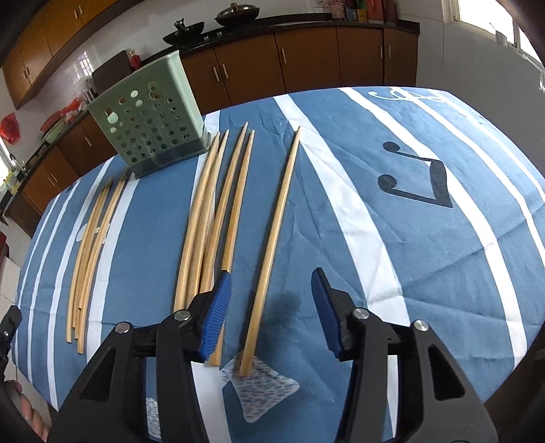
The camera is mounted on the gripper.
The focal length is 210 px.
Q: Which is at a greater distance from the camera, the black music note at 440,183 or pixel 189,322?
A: black music note at 440,183
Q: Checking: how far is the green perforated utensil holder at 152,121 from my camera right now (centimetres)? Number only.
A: 21.3
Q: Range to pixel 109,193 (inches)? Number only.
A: 10.7
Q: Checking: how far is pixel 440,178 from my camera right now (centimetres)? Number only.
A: 17.2
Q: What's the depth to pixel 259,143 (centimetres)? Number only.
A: 25.5
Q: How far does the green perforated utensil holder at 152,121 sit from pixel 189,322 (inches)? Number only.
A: 9.8
